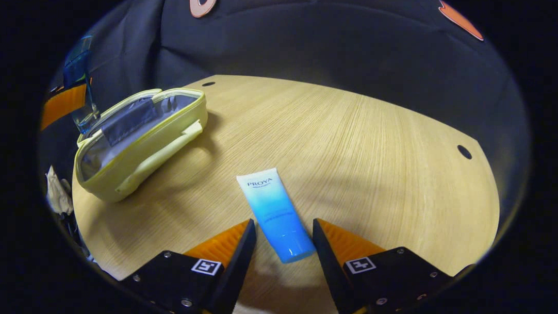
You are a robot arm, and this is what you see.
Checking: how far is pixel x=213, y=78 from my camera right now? roughly 60.2 cm
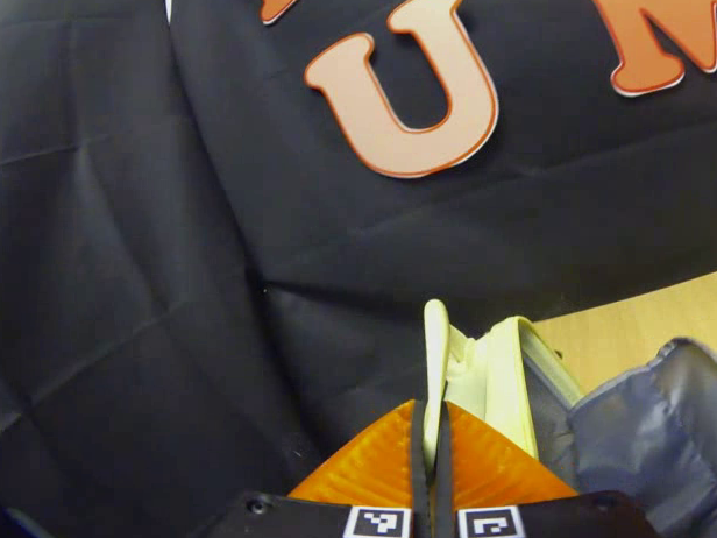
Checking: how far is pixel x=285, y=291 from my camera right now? roughly 83.2 cm
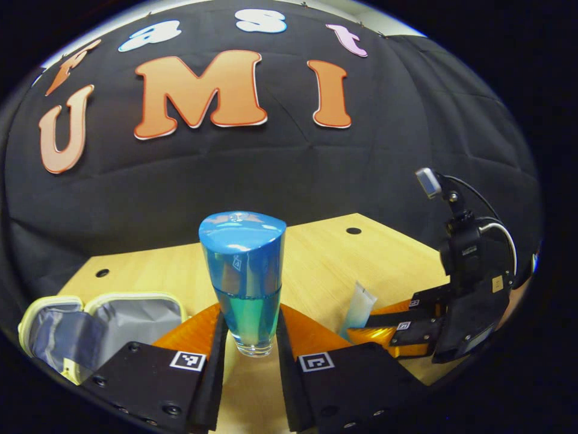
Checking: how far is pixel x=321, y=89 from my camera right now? roughly 52.6 cm
